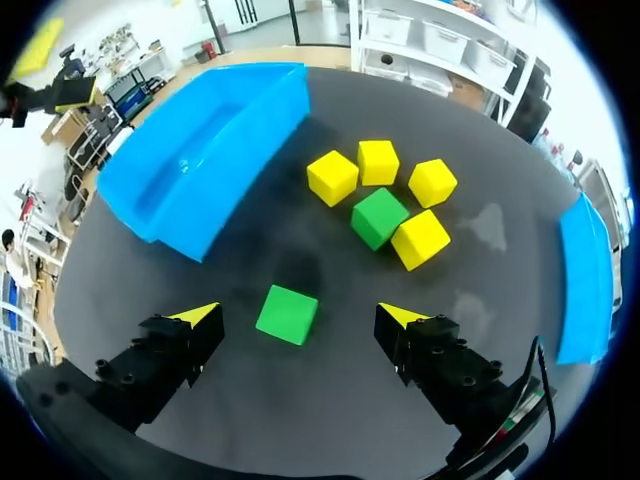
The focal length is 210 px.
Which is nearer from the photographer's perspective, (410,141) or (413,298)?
(413,298)

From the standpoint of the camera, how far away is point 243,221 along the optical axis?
17.7 centimetres

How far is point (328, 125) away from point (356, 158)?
0.062m

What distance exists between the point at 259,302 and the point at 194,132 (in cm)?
25.6

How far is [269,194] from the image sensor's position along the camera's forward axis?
0.613 ft

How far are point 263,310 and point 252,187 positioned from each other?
119mm

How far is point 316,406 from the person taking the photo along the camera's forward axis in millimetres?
111

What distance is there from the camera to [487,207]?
0.158 metres

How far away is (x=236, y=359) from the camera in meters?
0.130

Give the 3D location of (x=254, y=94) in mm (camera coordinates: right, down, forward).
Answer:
(-70, -185, 231)

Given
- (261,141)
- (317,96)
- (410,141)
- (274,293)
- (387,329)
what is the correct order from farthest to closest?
(317,96), (410,141), (261,141), (274,293), (387,329)

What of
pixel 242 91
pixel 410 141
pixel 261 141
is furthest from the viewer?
pixel 242 91

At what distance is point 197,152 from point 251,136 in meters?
0.119

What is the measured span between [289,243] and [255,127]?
101 mm

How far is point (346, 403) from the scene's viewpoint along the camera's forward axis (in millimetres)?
110

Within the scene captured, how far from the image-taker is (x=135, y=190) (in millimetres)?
203

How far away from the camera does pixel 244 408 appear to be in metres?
0.112

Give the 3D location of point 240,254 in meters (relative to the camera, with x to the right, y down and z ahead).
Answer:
(-0.054, 0.017, 0.165)

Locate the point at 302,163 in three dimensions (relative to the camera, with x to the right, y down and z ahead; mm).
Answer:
(-4, -68, 199)

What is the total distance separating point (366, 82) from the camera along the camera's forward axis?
266 mm

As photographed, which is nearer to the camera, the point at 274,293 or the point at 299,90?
the point at 274,293

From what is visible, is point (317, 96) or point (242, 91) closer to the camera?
point (242, 91)

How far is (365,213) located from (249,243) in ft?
0.308
